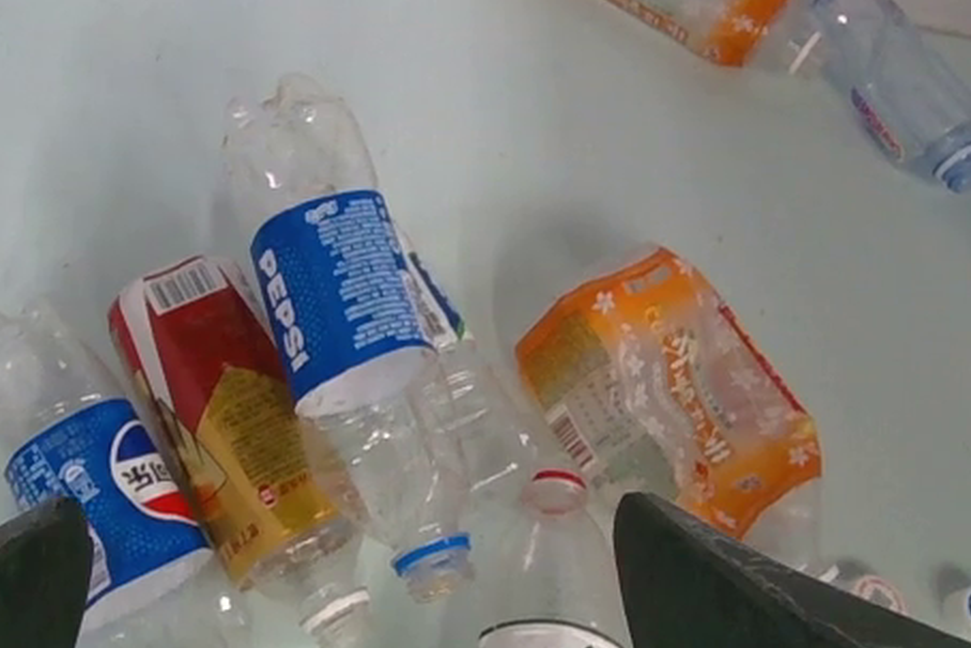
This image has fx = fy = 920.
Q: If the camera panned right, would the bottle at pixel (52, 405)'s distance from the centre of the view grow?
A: Yes
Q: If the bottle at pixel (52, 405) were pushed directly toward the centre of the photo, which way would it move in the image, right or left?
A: Right
